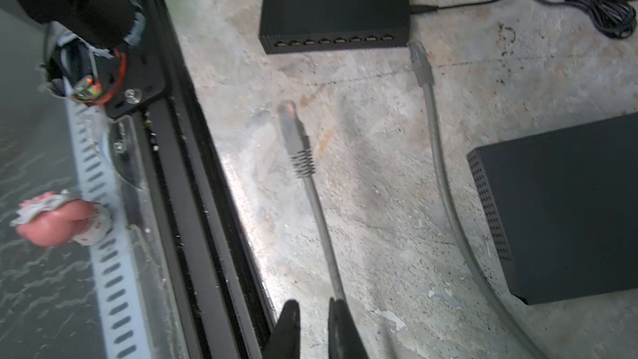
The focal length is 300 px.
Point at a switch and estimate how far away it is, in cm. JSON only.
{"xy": [334, 2], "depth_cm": 28.3}
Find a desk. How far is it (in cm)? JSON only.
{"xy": [377, 199], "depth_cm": 25.4}
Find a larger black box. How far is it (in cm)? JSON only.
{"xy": [610, 199], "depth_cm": 20.4}
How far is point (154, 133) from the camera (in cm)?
31.0
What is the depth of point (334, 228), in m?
0.253
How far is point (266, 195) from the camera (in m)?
0.271
